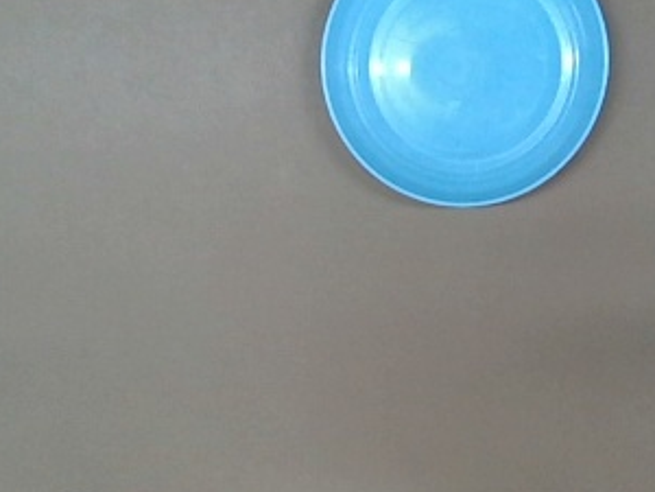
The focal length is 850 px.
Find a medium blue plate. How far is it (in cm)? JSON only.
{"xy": [466, 40], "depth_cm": 60.4}
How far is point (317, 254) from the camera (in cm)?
63.7
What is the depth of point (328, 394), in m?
0.65
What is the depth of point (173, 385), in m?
0.66
